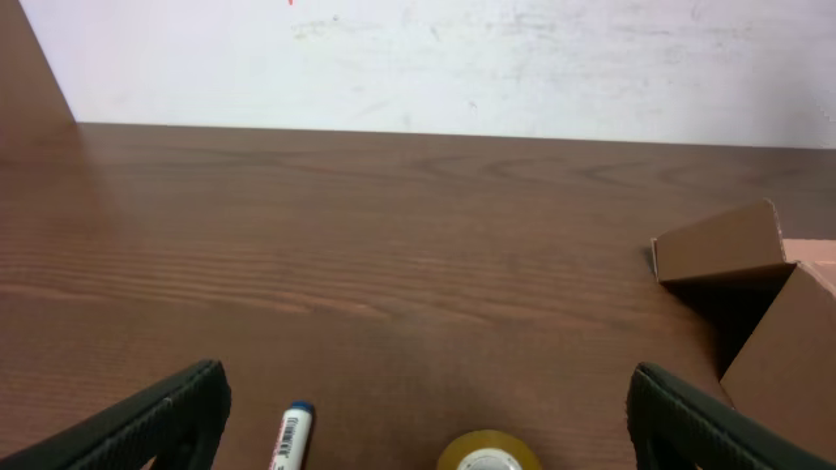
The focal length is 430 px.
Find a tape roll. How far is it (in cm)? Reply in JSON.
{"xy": [486, 449], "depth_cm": 21.4}
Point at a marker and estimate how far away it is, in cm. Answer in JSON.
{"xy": [291, 441], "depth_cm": 22.0}
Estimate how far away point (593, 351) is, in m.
0.29
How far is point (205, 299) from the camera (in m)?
0.33
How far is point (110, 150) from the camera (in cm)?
54.5
